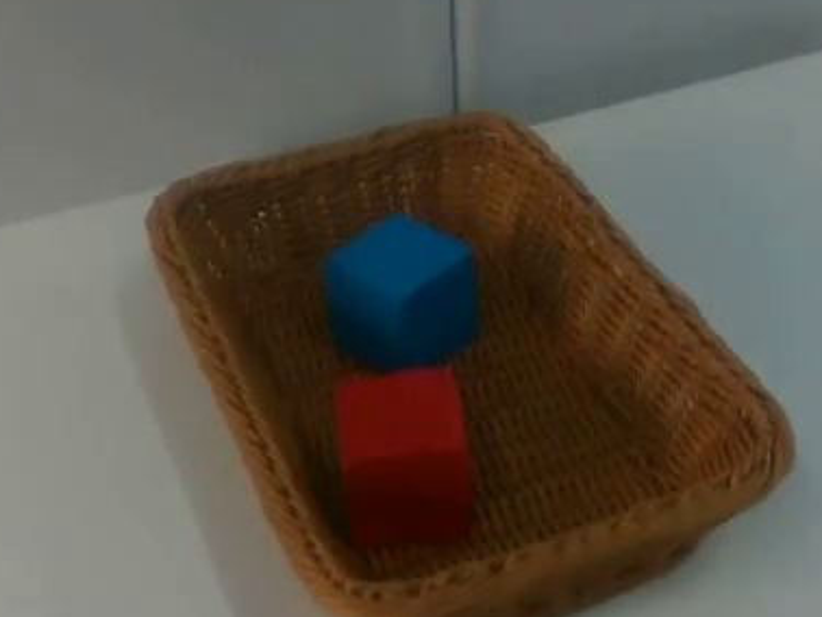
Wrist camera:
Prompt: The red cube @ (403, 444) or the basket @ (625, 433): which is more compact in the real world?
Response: red cube

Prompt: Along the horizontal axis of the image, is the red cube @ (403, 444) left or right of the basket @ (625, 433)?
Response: left

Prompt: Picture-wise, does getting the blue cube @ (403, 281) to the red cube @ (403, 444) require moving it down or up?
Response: down

